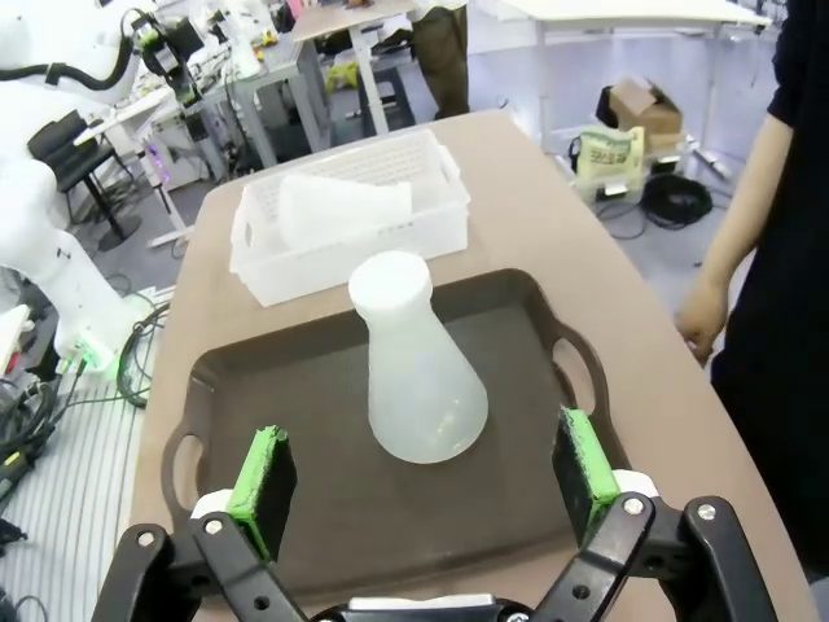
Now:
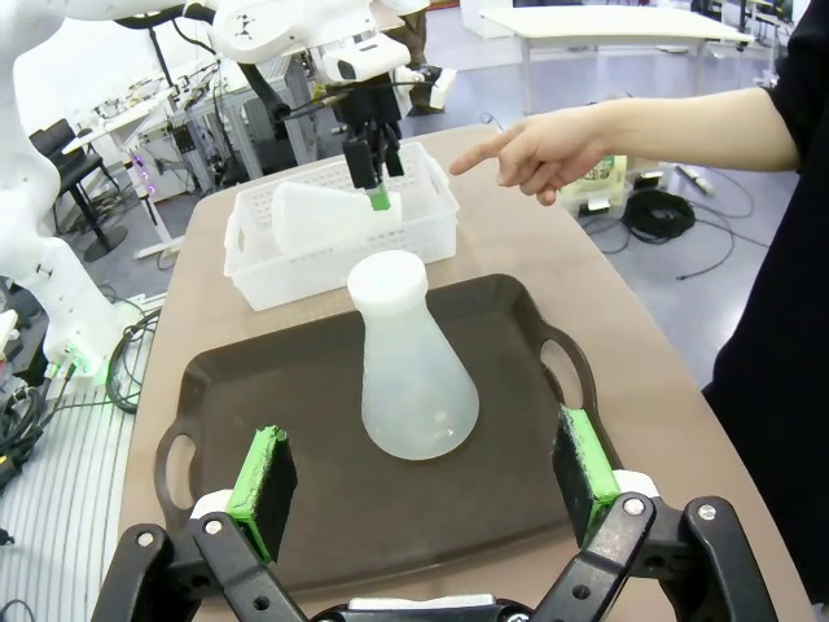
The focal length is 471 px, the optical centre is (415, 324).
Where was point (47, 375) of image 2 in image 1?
[58, 370]
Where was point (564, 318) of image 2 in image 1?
[577, 312]
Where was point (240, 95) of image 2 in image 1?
[252, 82]
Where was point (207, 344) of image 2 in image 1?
[215, 341]
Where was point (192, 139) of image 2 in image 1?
[205, 127]
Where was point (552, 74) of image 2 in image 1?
[567, 57]
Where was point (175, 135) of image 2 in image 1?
[188, 123]
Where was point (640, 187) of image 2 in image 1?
[657, 172]
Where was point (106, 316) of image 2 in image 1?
[116, 311]
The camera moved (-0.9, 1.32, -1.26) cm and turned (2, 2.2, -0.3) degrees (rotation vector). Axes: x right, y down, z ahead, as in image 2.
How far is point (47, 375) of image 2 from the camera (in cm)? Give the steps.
In image 1: (58, 370)
Lens distortion: too large to triangulate
Depth ≈ 67.8 cm
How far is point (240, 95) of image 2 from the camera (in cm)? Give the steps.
In image 1: (252, 82)
Lens distortion: too large to triangulate
Depth ≈ 198.7 cm
